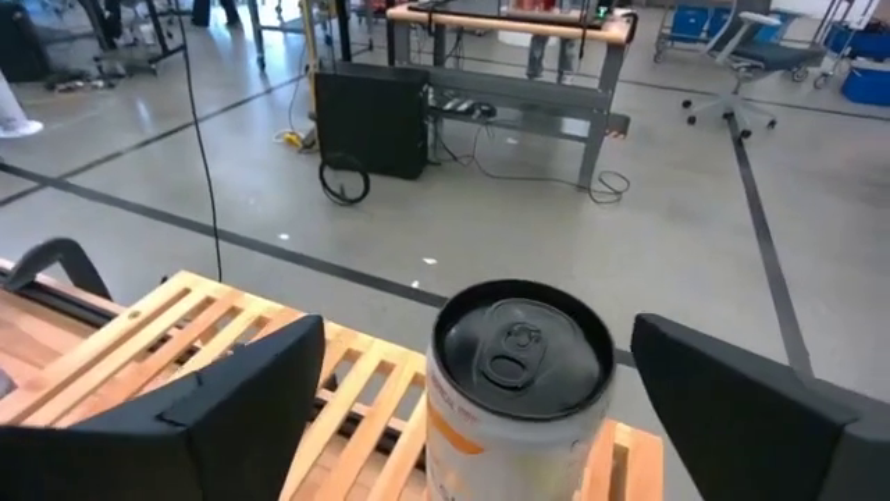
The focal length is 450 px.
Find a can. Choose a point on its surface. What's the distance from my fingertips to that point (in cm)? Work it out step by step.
Where the fingertips would meet: at (485, 330), depth ≈ 10.9 cm
Can: at (520, 355), depth ≈ 13.5 cm
Ahead = object depth − fingertip depth = 13.5 − 10.9 = 2.6 cm
Right of the fingertips ≈ 1.3 cm
Down from the fingertips ≈ 1.2 cm
Total distance = √(ahead² + right² + down²) = √(2.6² + 1.3² + 1.2²) = 3.1 cm
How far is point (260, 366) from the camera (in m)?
0.076
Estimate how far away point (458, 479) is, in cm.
14.0
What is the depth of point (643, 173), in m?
2.928
